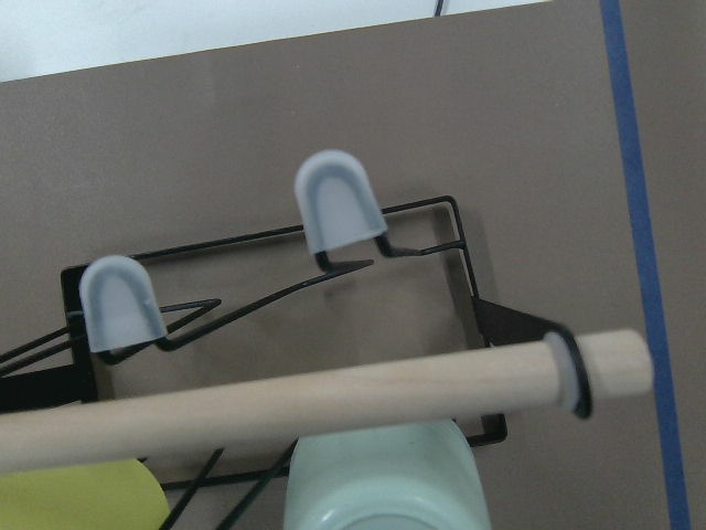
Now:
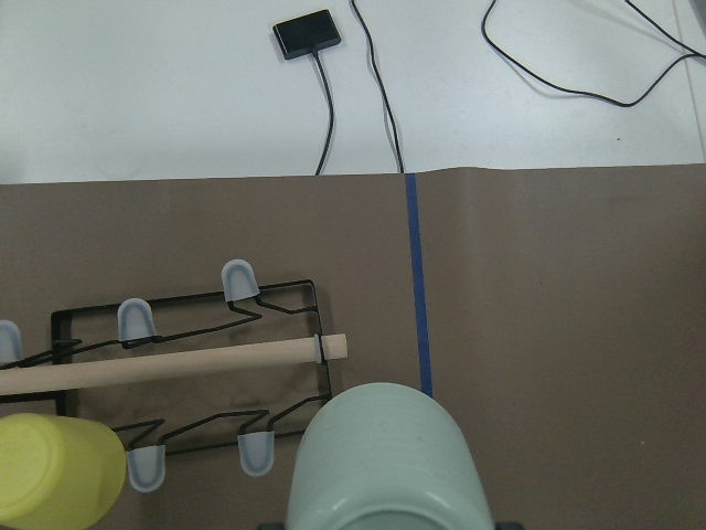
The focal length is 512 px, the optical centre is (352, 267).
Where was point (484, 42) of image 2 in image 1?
out of view
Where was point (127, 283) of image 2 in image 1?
[162, 220]
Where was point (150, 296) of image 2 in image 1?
[198, 238]
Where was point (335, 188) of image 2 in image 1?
[477, 34]
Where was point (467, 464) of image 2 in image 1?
out of view
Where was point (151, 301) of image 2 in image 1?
[200, 247]
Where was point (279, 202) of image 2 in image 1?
[385, 68]
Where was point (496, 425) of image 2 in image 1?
out of view
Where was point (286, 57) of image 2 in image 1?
out of view
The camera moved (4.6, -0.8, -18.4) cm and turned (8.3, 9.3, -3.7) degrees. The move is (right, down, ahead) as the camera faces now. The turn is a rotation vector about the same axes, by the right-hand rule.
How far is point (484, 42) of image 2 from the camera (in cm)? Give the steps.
Match in image 1: out of view, so can't triangulate
Depth ≈ 66.9 cm
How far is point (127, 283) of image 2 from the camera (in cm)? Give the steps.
Match in image 1: (162, 220)
Lens distortion: small
With the camera's turn undone = (162, 220) rotated by (-8.3, -9.3, 3.7) degrees = (63, 278)
Disparity in x = 63 − 127 = -64 px
Pixels from centre = 63 − 352 = -289 px
Depth = (focal length × move right − pixels from centre × move ahead) / disparity = (512 × 4.6 − (-289) × (-18.4)) / (-64) = (2355.2 − 5317.6) / (-64) = -2962.4 / (-64) = 46.3 cm
